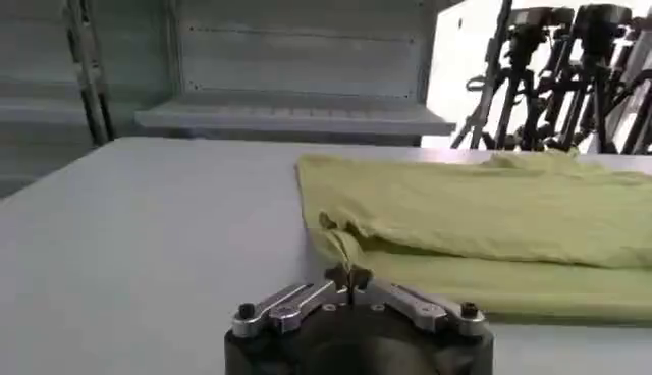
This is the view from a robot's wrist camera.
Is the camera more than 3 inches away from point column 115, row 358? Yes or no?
Yes
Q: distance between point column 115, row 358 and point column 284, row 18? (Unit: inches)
47.2 inches
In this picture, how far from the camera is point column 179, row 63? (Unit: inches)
47.0 inches
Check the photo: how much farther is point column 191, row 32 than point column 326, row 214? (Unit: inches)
33.6 inches
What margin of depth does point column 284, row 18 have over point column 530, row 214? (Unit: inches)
32.0 inches
